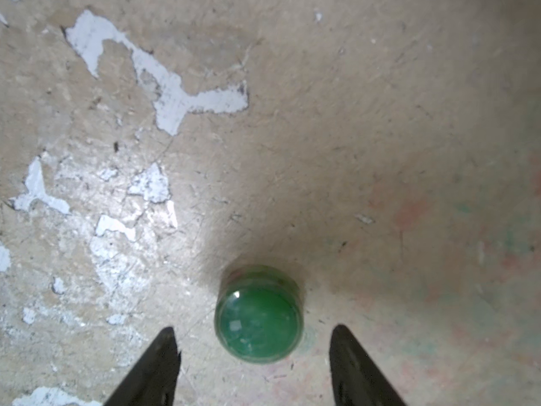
The breadth of the lid located at x=258, y=314 is about 32 millimeters.
The lid located at x=258, y=314 sits 102 millimeters from the camera.
